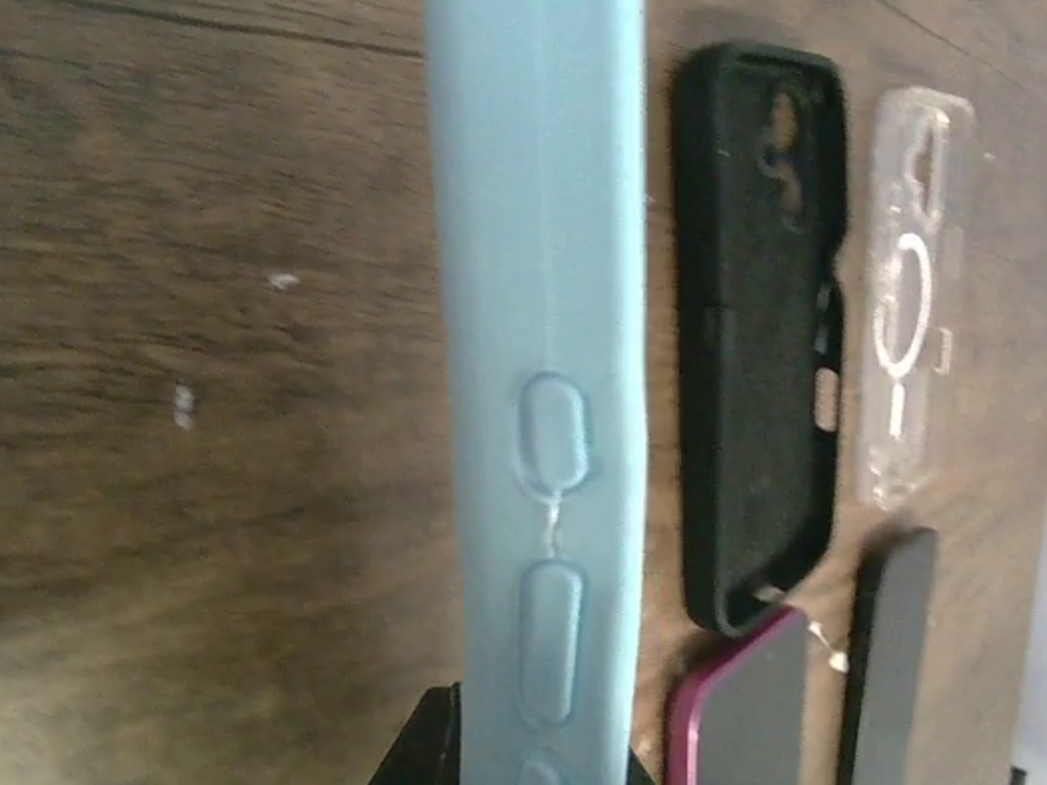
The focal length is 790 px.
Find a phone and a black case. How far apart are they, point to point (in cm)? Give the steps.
Phone: pixel (898, 572), depth ≈ 31.8 cm
Black case: pixel (760, 300), depth ≈ 21.4 cm
Gap in the image plane ≈ 12.9 cm
Depth gap = 31.8 - 21.4 = 10.4 cm
Straight-line distance = √(gap in the image plane² + depth gap²) = √(12.9² + 10.4²) = 16.6 cm
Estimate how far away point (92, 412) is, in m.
0.099
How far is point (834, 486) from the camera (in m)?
0.253
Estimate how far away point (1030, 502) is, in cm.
55.3
